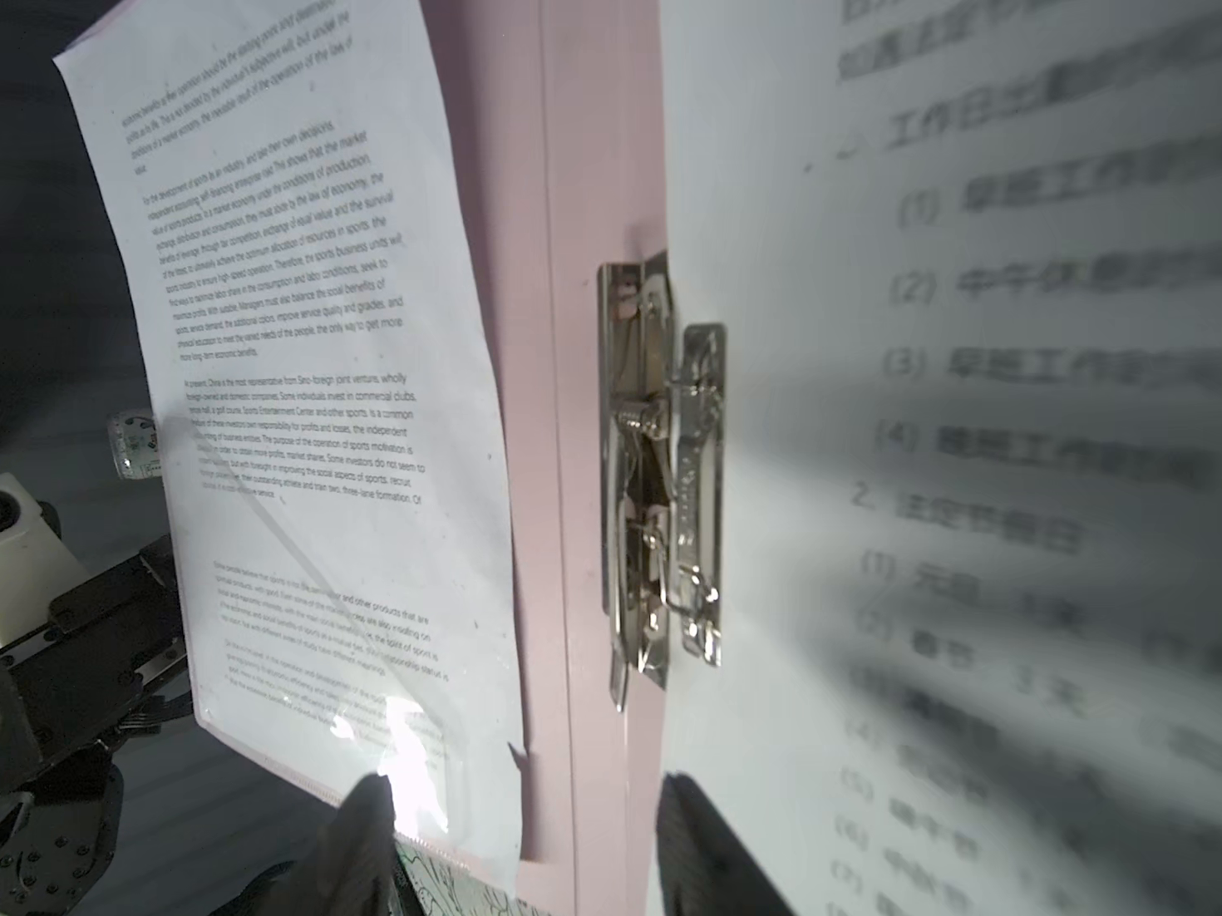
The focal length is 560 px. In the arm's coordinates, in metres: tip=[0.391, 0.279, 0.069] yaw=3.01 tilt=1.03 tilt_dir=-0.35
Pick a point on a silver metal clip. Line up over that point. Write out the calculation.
Silver metal clip: pixel (658, 368)
Spot straight below the gripper: (737, 692)
Offset right in the picture ≈ -0.026 m
Offset up in the picture ≈ 0.064 m
Picture right, in the arm's axes = (cos(yaw), sin(yaw)) = (cos(3.01), sin(3.01)) = (-0.991, 0.131)
Picture up, in the arm's axes = (-sin(yaw), cos(yaw)) = (-0.131, -0.991)
Move = offset right × picture right + offset up × picture up = -0.026 × (-0.991, 0.131) + 0.064 × (-0.131, -0.991) = (0.017, -0.067) m
Target = tip + move = (0.391, 0.279) + (0.017, -0.067) = (0.408, 0.212) m
Distance to move = √(0.017² + (-0.067)²) = 0.069 m
Lined up before the move (within 0.02 m)? 0.069 ≥ 0.02, so no
